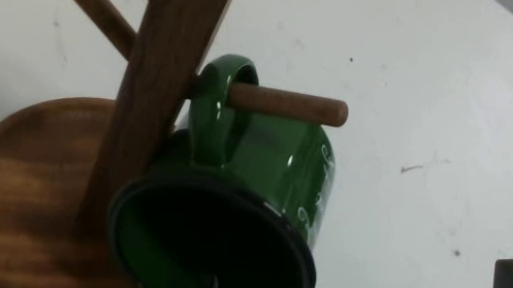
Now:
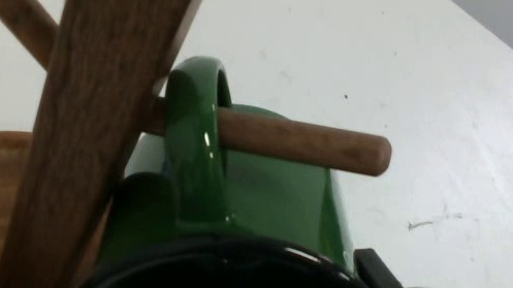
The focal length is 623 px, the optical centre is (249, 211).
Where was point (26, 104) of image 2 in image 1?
[92, 74]
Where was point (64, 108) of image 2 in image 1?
[138, 86]
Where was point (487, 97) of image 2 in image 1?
[481, 57]
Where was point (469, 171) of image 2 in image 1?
[459, 123]
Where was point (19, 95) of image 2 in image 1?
[86, 67]
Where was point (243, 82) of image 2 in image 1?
[263, 50]
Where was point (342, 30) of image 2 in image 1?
[350, 1]
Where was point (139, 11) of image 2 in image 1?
[188, 26]
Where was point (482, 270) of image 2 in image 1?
[464, 207]
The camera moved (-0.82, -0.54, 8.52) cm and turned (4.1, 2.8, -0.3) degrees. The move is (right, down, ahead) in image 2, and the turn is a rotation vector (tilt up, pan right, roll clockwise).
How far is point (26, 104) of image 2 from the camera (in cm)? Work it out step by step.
In image 1: (92, 74)
Lens distortion: small
Corrected for the turn = (92, 74) rotated by (-4.1, -2.8, 0.3) degrees = (62, 118)
Disparity in x = 62 - 26 = 36 px
Pixels from centre = 62 - 249 = -187 px
Depth = (focal length × move right - pixels from centre × move ahead) / disparity = (623 × (-0.82) - (-187) × 8.52) / 36 = (-510.86 - (-1593.24)) / 36 = 1082.38 / 36 = 30.1 cm
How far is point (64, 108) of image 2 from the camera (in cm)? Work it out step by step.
In image 1: (138, 86)
Lens distortion: small
Corrected for the turn = (138, 86) rotated by (-4.1, -2.8, 0.3) degrees = (108, 130)
Disparity in x = 108 - 64 = 44 px
Pixels from centre = 108 - 249 = -141 px
Depth = (focal length × move right - pixels from centre × move ahead) / disparity = (623 × (-0.82) - (-141) × 8.52) / 44 = (-510.86 - (-1201.32)) / 44 = 690.46 / 44 = 15.7 cm
